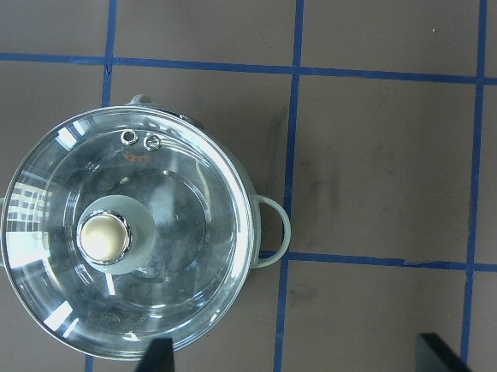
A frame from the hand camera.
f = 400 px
[INFO] tool-frame move to the lid: Left 12.1cm, up 1.6cm and forward 16.2cm
